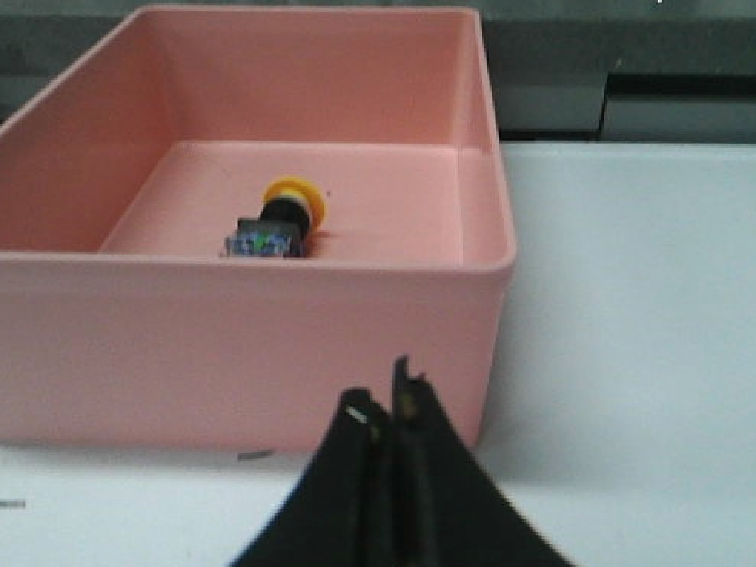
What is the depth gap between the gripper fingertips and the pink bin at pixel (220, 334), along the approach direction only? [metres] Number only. 0.156
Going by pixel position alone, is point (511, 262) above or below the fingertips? above
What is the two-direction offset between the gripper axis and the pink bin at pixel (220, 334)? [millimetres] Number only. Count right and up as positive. [-62, -63]
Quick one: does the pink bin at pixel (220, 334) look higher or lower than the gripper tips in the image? higher
